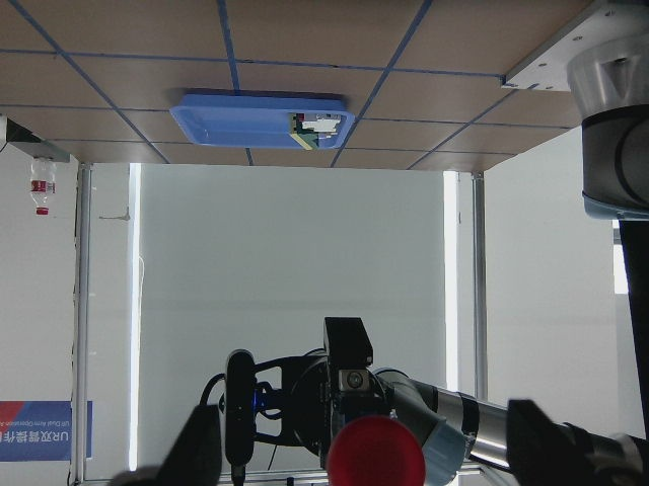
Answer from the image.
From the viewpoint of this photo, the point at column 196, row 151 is 123.3 cm away.
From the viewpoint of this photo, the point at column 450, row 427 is 49.1 cm away.
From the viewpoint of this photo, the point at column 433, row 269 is 257.6 cm away.
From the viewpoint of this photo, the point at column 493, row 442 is 59.0 cm away.
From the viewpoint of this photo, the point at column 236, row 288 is 247.2 cm away.
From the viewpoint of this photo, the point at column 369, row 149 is 121.8 cm away.
